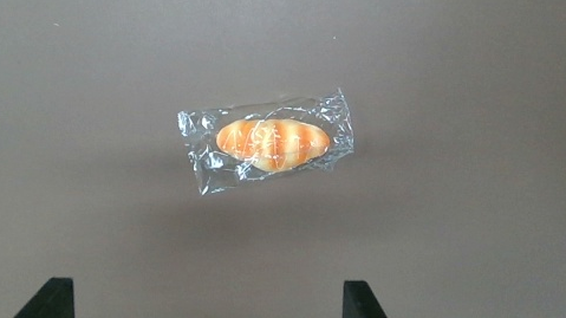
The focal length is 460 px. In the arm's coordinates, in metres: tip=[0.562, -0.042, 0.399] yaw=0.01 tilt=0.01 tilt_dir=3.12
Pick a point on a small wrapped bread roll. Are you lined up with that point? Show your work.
Small wrapped bread roll: pixel (272, 144)
Going straight down, the gripper lands at: (231, 106)
Gap right in the picture ≈ 0.048 m
Gap up in the picture ≈ -0.041 m
Picture right, in the arm's axes = (cos(yaw), sin(yaw)) = (cos(0.01), sin(0.01)) = (1.000, 0.010)
Picture up, in the arm's axes = (-sin(yaw), cos(yaw)) = (-0.010, 1.000)
Move = gap right · picture right + gap up · picture up = 0.048 · (1.000, 0.010) + (-0.041) · (-0.010, 1.000) = (0.048, -0.041) m
Goal = tip + move = (0.562, -0.042) + (0.048, -0.041) = (0.610, -0.083) m
Distance to move = √(0.048² + (-0.041)²) = 0.063 m
Lined up (within 0.02 m)? 0.063 ≥ 0.02, so no
